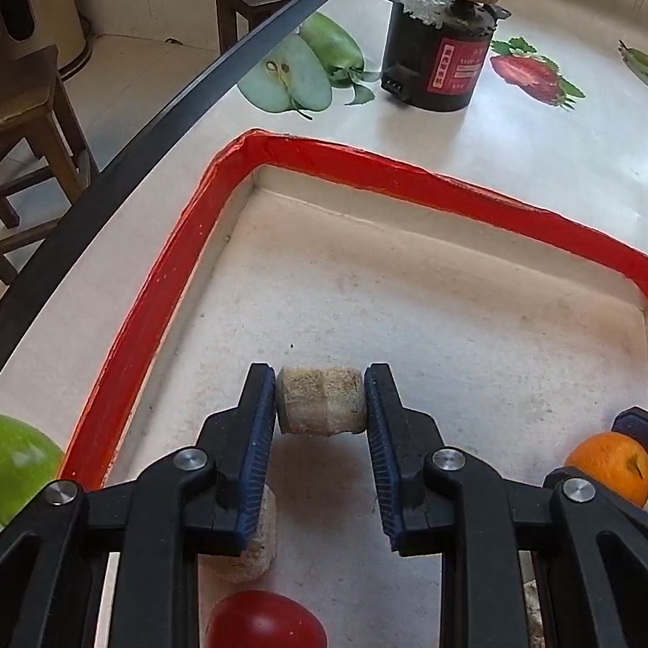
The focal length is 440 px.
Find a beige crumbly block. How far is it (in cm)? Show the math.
Pixel: (318, 402)
Opposite edges: (321, 368), (321, 435)
Apparent size = 435 - 368 = 67 px
Real size ≈ 1.8 cm
Depth = focal length · real size / apparent size = 440 · 1.8 / 67 = 11.8 cm
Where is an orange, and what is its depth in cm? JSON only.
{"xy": [615, 459], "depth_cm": 10.3}
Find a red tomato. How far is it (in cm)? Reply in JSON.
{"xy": [274, 628], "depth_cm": 7.8}
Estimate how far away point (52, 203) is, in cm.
110.5
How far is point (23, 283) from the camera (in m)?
0.137
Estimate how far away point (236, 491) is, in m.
0.073
